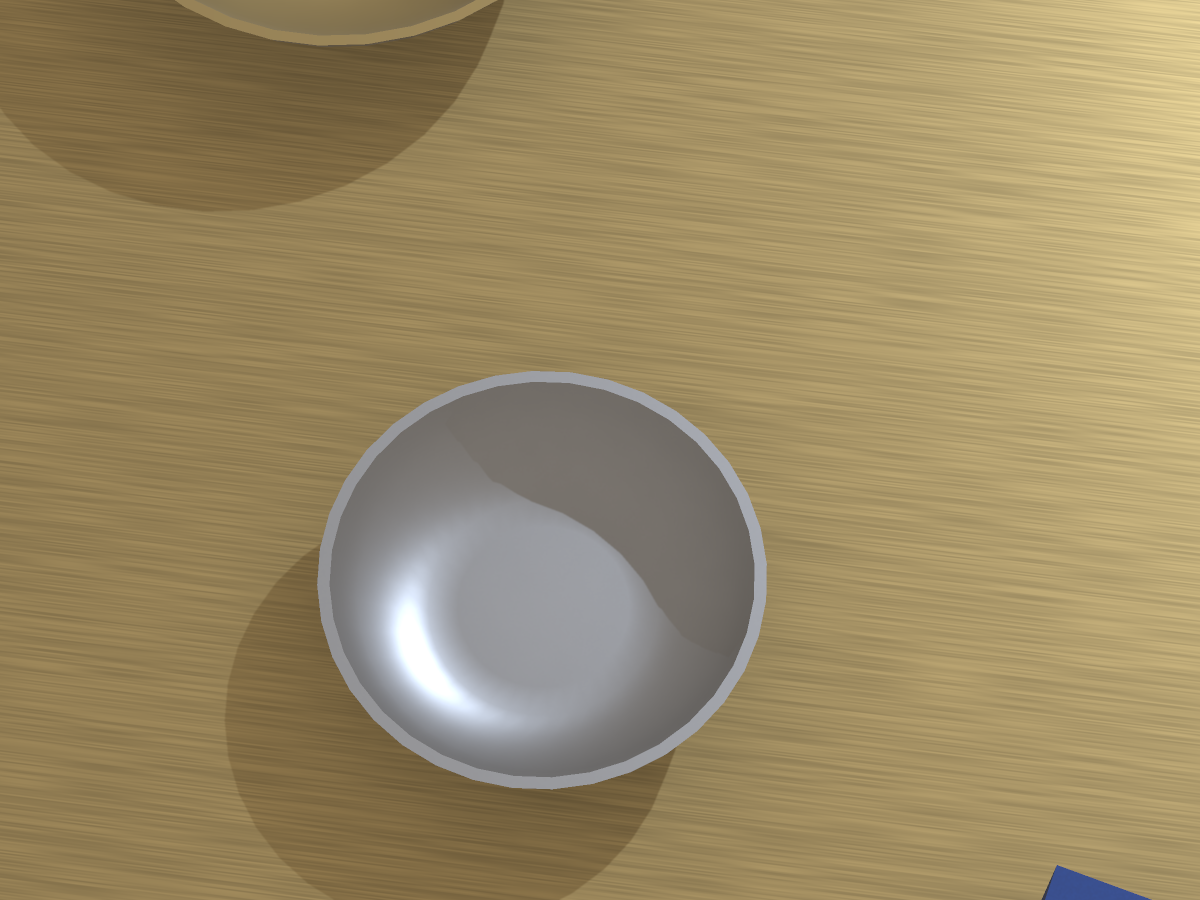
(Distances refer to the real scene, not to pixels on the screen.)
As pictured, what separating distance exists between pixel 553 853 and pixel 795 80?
0.743 ft

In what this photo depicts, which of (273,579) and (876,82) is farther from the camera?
(876,82)

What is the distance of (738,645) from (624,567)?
4.4 centimetres

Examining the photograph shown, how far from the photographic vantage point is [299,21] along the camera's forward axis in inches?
34.91

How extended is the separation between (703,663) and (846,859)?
59 millimetres

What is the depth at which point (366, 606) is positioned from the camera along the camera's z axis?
32.26 inches

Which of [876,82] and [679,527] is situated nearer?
[679,527]

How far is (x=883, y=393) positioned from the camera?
2.814 ft

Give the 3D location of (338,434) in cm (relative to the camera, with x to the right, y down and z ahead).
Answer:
(-6.7, -0.4, 85.3)

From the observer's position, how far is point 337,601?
0.81 metres

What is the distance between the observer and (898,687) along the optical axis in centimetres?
82.5

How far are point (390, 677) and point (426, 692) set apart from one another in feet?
0.03

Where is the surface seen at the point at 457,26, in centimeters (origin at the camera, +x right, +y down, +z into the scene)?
(-3.9, -11.5, 90.2)

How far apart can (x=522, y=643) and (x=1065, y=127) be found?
0.682ft

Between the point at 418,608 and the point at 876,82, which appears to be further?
the point at 876,82

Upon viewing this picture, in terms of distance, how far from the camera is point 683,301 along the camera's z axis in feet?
2.85

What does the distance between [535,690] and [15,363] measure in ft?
0.54

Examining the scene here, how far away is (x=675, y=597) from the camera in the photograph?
82.9cm

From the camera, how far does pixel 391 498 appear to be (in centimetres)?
82.9

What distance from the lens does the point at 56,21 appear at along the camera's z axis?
90.2 cm

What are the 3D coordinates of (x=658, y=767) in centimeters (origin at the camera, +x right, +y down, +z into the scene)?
(1.4, 7.8, 81.6)
